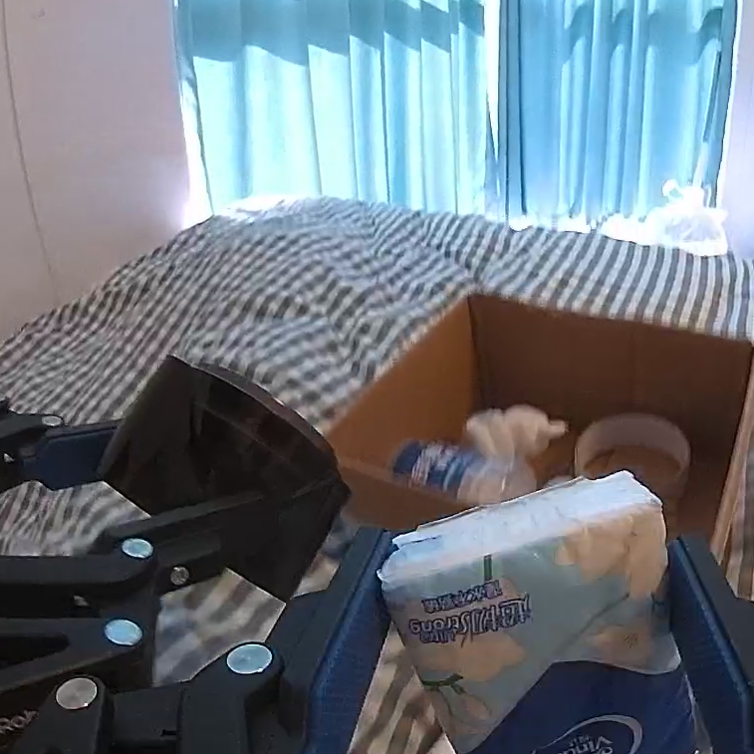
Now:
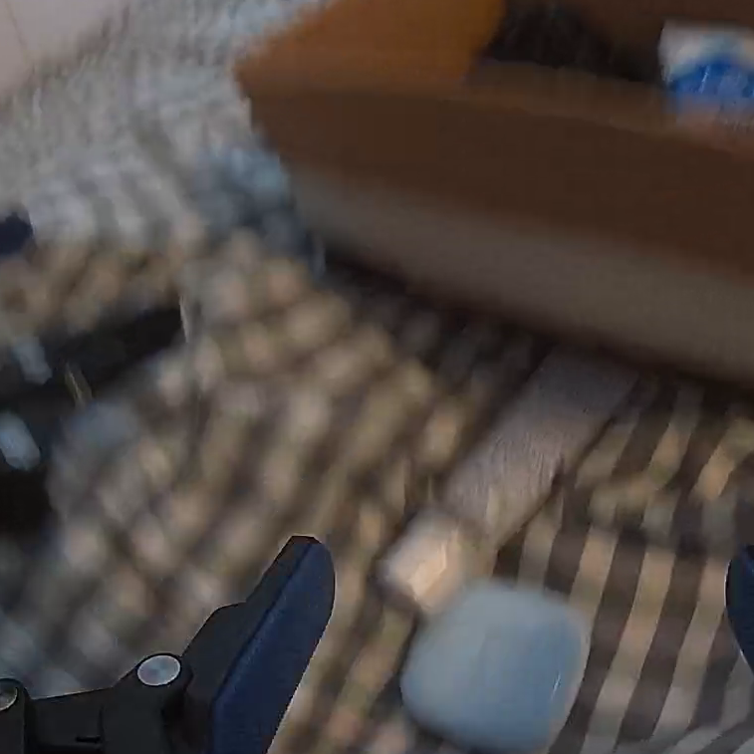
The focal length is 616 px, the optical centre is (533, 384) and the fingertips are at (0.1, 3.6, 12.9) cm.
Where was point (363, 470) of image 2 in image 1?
[413, 701]
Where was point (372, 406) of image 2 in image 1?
[416, 666]
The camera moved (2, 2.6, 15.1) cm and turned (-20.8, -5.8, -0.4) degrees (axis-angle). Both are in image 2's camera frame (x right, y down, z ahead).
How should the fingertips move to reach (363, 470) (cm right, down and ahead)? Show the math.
In image 1: (413, 701)
Lens distortion: too large to triangulate
Estimated depth ≈ 17.9 cm
Right of the camera ≈ -5.1 cm
Down from the camera ≈ 2.6 cm
Offset = (right, down, depth) - fingertips = (-5.1, 2.6, 17.9) - (0.1, 3.6, 12.9) = (-5.2, -1.0, 5.0) cm
Between the fingers? no
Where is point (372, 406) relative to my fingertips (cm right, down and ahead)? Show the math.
In image 1: (416, 666)
Lens distortion: too large to triangulate
Estimated depth ≈ 19.1 cm
Right of the camera = (x - centre x) · depth / focal length = (372 - 533) · 19.1 / 616 = -5.0 cm
Down from the camera = (y - centre y) · depth / focal length = (406 - 384) · 19.1 / 616 = 0.7 cm
Offset = (right, down, depth) - fingertips = (-5.0, 0.7, 19.1) - (0.1, 3.6, 12.9) = (-5.1, -2.9, 6.2) cm
Between the fingers? no
